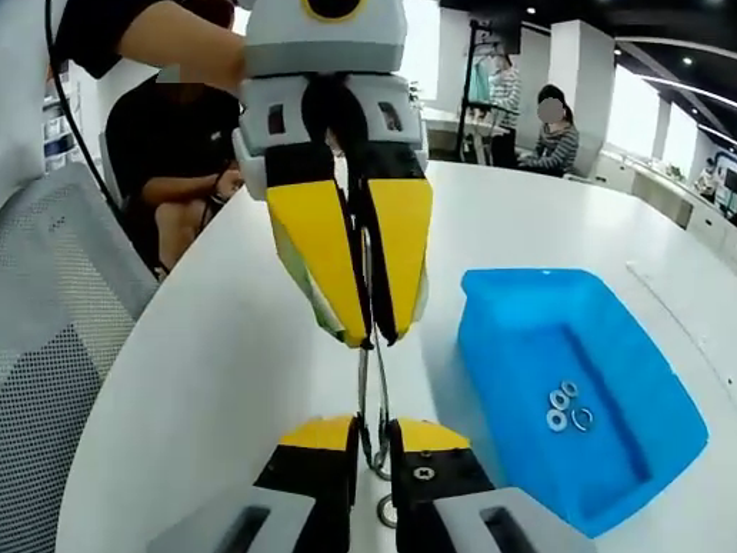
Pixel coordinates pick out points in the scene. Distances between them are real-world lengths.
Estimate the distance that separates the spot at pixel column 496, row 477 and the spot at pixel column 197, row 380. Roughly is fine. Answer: roughly 187 millimeters
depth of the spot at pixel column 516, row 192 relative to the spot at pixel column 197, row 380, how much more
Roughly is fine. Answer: Looks like 350 millimeters.
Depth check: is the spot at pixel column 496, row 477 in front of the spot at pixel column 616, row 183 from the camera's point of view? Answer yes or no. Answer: Yes.
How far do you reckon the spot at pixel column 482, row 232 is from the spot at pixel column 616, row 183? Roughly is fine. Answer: Best guess: 3056 millimeters.
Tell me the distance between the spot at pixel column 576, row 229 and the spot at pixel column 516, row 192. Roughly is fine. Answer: Estimated: 158 millimeters.
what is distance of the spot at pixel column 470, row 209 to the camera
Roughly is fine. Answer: Approximately 416 millimeters.
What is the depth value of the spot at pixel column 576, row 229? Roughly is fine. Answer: 392 millimeters or so.
